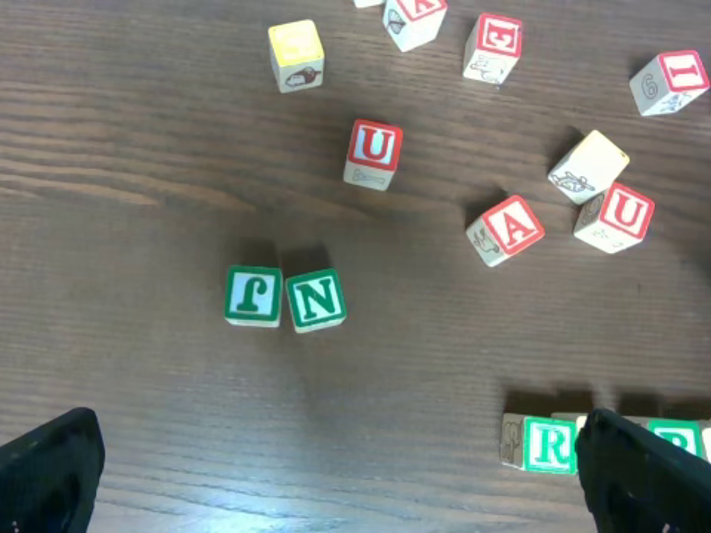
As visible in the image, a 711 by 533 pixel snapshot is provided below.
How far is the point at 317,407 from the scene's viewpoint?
0.930 feet

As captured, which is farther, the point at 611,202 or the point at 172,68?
the point at 172,68

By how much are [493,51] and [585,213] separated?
0.12 meters

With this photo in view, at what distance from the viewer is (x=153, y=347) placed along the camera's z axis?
0.28m

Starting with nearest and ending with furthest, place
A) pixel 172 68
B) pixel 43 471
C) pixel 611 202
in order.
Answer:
1. pixel 43 471
2. pixel 611 202
3. pixel 172 68

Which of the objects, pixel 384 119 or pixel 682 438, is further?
pixel 384 119

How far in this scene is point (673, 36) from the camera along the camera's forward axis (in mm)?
376

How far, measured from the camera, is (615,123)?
352mm

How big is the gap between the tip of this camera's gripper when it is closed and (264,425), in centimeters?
19.8

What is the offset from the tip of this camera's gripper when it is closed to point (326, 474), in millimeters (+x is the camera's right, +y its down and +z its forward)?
(-12, 86, 180)

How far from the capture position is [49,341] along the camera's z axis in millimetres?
274

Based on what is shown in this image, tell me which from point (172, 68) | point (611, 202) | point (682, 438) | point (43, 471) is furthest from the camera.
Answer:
point (172, 68)

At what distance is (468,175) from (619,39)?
0.17 meters

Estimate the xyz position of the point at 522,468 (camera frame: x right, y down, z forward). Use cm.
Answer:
(9.0, 10.9, 26.3)

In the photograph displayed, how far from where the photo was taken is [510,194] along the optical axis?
0.33 m

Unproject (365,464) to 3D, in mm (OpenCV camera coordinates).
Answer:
(5, 115, 279)

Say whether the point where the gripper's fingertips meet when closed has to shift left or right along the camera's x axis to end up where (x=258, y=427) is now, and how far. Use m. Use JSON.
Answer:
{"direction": "left", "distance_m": 0.052}

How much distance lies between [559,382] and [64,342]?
0.985 ft

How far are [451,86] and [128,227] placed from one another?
9.38 inches

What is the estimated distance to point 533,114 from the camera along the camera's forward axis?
346 millimetres

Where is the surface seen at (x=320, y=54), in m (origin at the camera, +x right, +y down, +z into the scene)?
(-0.022, -0.134, 0.302)

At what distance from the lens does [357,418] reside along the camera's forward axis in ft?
0.93

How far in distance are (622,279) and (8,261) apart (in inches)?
15.36

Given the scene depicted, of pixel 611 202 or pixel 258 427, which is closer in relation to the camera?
pixel 258 427

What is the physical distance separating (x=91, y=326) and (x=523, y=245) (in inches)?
10.28

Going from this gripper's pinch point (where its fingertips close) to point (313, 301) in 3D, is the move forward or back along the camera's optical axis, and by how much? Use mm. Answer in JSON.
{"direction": "forward", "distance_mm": 172}

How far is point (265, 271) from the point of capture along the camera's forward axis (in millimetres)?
267
